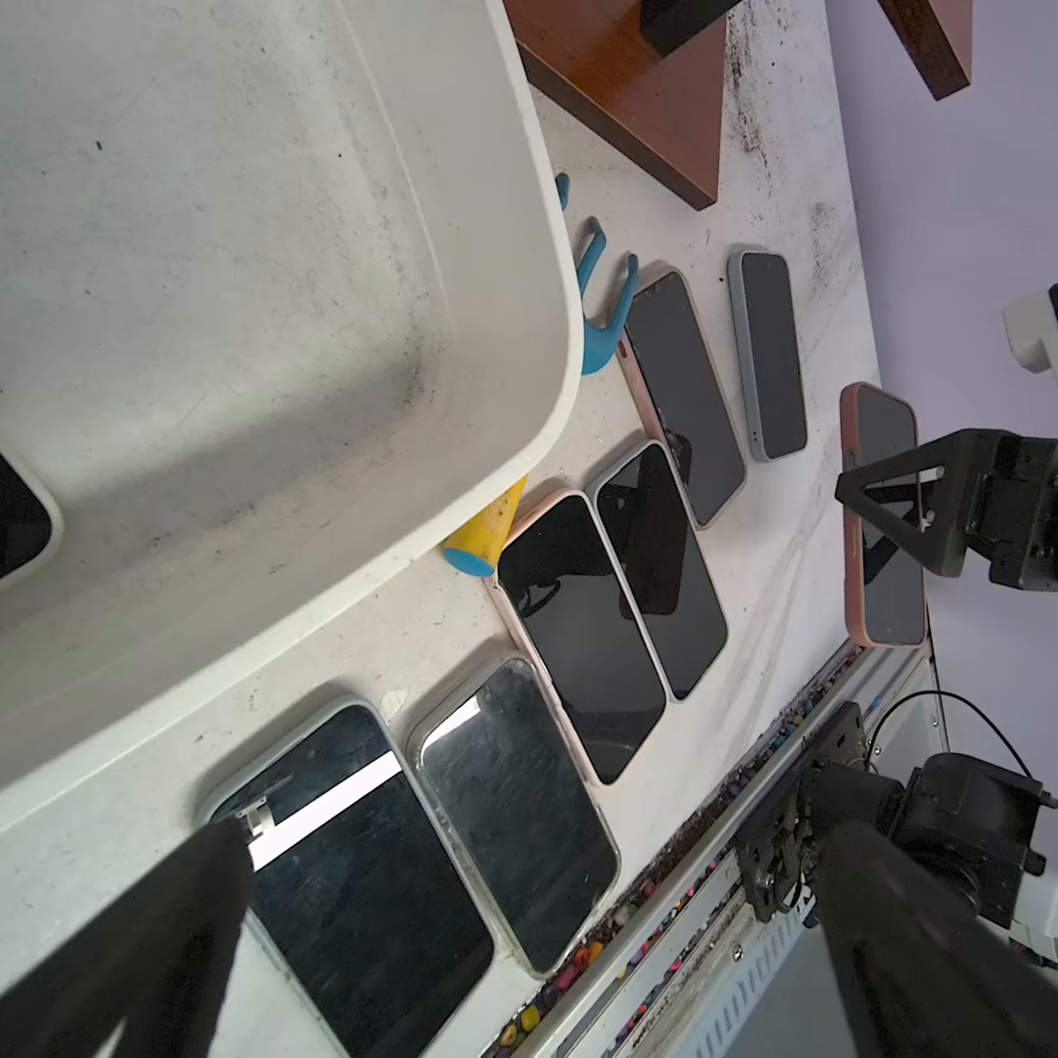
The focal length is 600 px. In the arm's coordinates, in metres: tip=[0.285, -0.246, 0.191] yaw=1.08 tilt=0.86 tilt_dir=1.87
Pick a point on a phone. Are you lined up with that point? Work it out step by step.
Phone: at (635, 494)
Spot straight below the gripper: (253, 697)
Error right in the picture ≈ 0.209 m
Error up in the picture ≈ 0.091 m
Picture right, in the arm's axes = (cos(yaw), sin(yaw)) = (cos(1.08), sin(1.08)) = (0.471, 0.882)
Picture up, in the arm's axes = (-sin(yaw), cos(yaw)) = (-0.882, 0.471)
Move = error right × picture right + error up × picture up = 0.209 × (0.471, 0.882) + 0.091 × (-0.882, 0.471) = (0.018, 0.227) m
Target = tip + move = (0.285, -0.246) + (0.018, 0.227) = (0.303, -0.019) m
Length of the move = √(0.018² + 0.227²) = 0.228 m
Lined up (within 0.02 m)? 0.228 ≥ 0.02, so no
